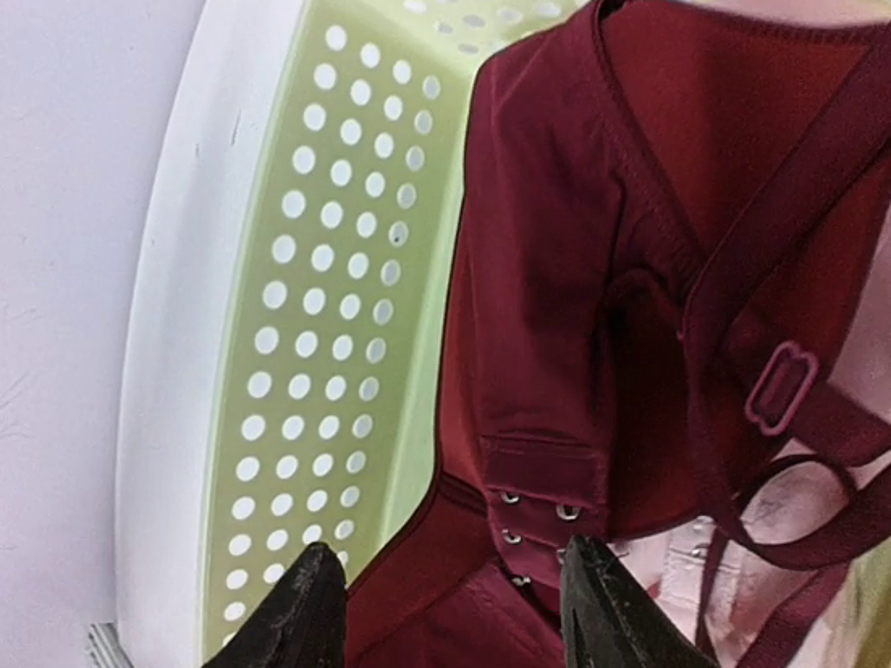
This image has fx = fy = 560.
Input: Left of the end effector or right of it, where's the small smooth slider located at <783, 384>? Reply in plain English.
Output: Right!
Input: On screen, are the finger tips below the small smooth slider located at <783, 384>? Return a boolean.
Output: True.
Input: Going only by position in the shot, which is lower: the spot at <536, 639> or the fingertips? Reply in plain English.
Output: The spot at <536, 639> is lower in the shot.
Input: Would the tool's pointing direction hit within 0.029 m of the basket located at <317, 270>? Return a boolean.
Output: false
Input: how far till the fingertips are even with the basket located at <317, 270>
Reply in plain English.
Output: That'd be 0.104 m.
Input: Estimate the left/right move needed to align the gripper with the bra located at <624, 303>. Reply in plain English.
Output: Best guess: 0.039 m to the right.
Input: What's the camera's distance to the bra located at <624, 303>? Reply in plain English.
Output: Its depth is about 0.123 m.
